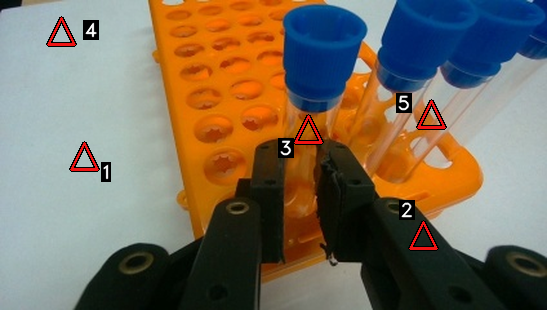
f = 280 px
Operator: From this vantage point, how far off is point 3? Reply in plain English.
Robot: About 0.075 meters.
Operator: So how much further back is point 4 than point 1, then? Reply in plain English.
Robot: Around 0.087 meters deeper.
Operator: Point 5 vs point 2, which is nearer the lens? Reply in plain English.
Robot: Point 2.
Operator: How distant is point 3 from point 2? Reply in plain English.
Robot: I'd say 0.037 meters.
